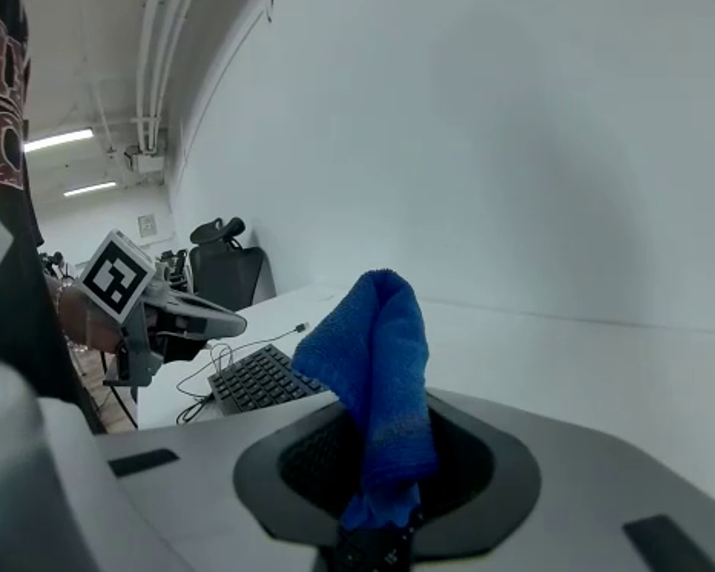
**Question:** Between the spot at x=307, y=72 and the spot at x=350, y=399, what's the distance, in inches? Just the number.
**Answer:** 37.5

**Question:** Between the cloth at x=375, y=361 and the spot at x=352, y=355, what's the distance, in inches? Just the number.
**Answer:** 0.4

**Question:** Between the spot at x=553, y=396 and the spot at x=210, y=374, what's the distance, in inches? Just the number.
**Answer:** 20.9

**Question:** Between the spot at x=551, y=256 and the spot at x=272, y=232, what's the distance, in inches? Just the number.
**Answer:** 40.1

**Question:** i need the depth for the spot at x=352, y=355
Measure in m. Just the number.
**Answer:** 0.095

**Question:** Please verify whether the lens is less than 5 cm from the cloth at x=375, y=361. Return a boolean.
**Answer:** false

